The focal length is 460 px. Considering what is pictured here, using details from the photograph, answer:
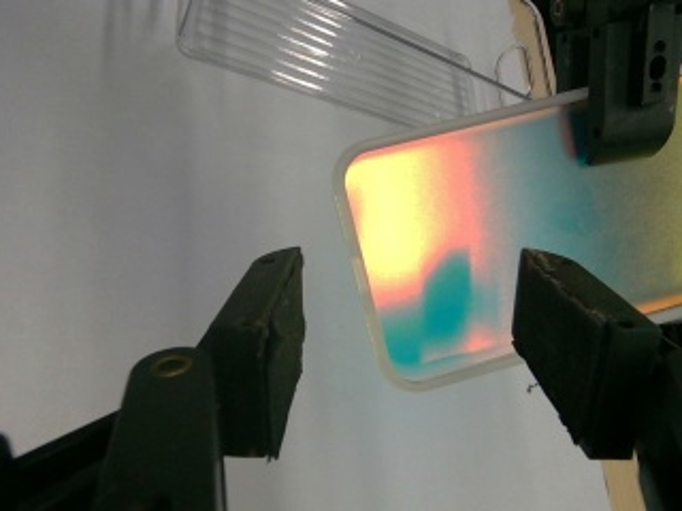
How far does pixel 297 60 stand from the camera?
31.1 centimetres

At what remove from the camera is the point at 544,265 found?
8.9cm

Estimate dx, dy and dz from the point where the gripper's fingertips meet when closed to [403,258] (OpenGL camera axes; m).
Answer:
(0.003, 0.007, -0.024)

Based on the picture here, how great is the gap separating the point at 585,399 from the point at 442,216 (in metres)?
0.073

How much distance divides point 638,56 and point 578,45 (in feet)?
0.074

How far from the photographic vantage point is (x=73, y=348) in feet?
0.680

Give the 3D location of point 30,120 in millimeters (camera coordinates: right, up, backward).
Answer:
(-143, 63, -222)

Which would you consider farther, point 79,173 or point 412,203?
point 79,173

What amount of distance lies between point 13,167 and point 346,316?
0.181m

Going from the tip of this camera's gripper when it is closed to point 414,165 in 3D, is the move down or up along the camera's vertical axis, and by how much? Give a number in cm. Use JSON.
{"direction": "up", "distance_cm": 3.5}

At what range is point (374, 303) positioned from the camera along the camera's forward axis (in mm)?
136

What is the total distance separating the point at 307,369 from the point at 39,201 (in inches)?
6.04

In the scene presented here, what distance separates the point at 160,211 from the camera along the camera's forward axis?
0.241 meters

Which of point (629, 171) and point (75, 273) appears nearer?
point (629, 171)

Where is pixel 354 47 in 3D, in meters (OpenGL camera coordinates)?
(0.011, 0.154, -0.342)

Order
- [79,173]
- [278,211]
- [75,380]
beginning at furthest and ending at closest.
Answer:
1. [278,211]
2. [79,173]
3. [75,380]

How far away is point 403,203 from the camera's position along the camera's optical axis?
13.5cm

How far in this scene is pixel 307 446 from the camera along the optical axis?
0.249 m

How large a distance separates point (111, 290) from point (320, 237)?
4.65 inches

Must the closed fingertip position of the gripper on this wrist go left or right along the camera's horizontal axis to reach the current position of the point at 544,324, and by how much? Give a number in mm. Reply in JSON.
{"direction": "right", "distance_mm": 23}

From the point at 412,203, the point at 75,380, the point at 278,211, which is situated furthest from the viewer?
the point at 278,211

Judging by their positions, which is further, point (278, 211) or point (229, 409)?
point (278, 211)

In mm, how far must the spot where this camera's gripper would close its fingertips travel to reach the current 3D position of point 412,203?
34

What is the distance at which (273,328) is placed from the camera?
0.251 ft

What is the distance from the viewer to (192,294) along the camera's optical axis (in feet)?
0.784

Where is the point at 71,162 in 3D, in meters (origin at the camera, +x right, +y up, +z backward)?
(-0.127, 0.044, -0.226)

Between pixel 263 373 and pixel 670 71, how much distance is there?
0.427ft
